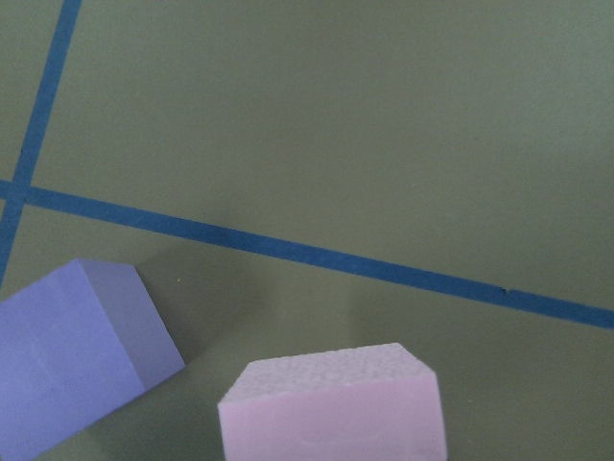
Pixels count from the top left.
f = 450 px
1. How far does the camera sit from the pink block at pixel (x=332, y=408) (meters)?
The pink block at pixel (x=332, y=408) sits about 0.11 meters away.
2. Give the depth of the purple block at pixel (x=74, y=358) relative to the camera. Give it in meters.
It's roughly 0.15 meters from the lens.
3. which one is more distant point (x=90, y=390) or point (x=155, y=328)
Probably point (x=155, y=328).
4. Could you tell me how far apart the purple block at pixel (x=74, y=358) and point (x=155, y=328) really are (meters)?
I'd say 0.04 meters.
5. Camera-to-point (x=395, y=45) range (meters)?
The camera is 0.23 meters from point (x=395, y=45).
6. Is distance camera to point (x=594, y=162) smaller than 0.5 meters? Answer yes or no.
yes
